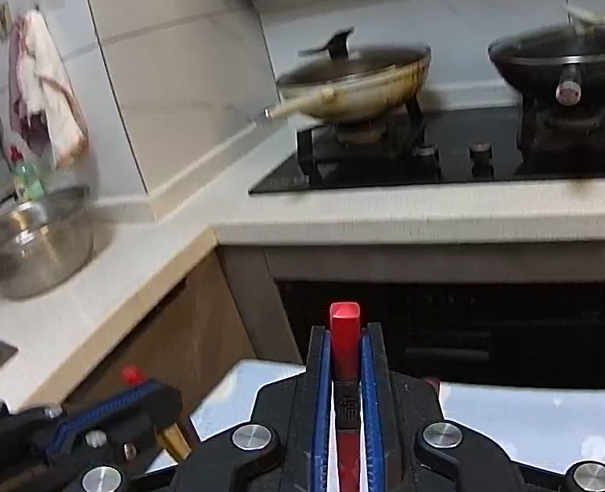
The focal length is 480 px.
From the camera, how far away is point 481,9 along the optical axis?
3.200 ft

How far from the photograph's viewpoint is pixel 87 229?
2.682 feet

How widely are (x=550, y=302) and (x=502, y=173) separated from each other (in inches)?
8.52

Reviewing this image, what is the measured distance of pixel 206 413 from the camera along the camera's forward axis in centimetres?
51.0

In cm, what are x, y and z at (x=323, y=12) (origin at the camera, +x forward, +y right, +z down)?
(113.9, 4.5, -59.4)

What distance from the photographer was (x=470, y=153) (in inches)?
29.34

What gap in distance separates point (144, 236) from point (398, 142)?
0.52 meters

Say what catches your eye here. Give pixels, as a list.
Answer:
- red chopstick (346, 480)

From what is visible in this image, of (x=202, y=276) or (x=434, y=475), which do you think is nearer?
(x=434, y=475)

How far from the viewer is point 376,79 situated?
81.7 centimetres

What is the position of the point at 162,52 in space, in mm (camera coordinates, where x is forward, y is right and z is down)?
(904, -291, -388)

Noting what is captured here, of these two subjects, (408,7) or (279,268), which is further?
(408,7)

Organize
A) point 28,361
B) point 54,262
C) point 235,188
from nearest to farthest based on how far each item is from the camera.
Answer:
point 28,361, point 54,262, point 235,188

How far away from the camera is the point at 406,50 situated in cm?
88.4

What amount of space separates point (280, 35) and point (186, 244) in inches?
28.39

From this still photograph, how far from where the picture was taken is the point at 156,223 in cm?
90.4

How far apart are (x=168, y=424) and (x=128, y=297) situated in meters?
0.55

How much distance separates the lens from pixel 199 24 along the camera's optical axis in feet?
3.28
